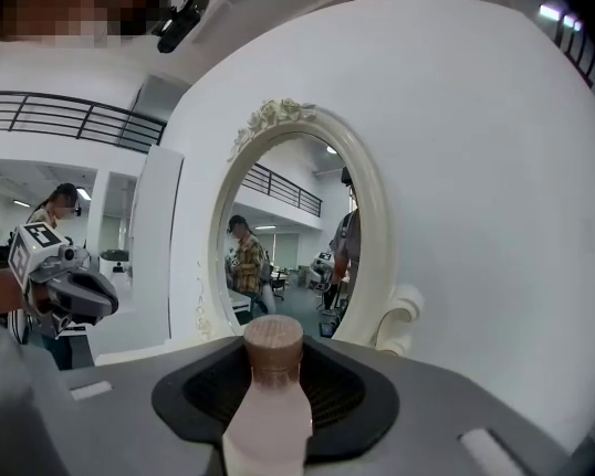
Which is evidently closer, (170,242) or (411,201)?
(411,201)

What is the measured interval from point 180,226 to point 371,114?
103.3 centimetres

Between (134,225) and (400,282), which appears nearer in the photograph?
(400,282)

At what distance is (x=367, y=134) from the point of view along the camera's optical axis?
0.881ft

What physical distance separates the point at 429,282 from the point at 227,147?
2.394ft

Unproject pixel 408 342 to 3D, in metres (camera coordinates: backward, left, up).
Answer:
(-0.195, -0.165, -0.147)

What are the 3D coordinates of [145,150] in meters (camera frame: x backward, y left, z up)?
(-2.319, 2.915, 1.805)

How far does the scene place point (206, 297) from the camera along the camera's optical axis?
1.618 ft

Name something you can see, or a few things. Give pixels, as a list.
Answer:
- small container [268,413]

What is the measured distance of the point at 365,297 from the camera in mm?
235

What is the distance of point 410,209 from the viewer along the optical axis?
228 mm

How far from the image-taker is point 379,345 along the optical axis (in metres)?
0.21

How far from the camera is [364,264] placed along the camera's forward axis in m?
0.24

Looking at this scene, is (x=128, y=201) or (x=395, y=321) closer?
(x=395, y=321)

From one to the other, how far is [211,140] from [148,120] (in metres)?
3.61

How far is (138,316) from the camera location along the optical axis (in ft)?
2.51

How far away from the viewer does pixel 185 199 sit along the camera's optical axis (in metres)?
0.85

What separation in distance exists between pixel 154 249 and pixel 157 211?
0.861ft
